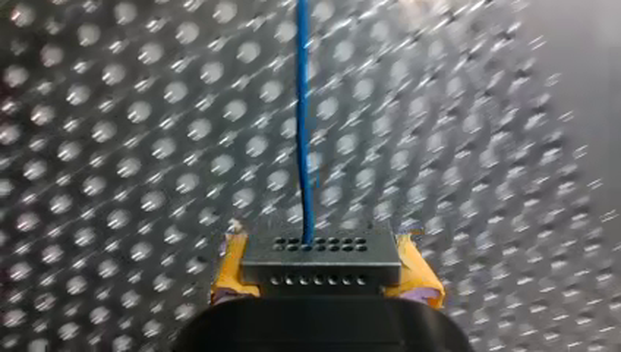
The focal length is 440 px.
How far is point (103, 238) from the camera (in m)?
0.224
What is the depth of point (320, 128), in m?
0.215
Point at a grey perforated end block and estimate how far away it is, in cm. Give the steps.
Location: (347, 264)
Edges: (243, 259), (399, 259)
Apparent span = 399 - 243 = 156 px
Physical span ≈ 4.0 cm
Depth = focal length × physical span / apparent span = 440 × 4.0 / 156 = 11.3 cm
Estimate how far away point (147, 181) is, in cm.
21.8
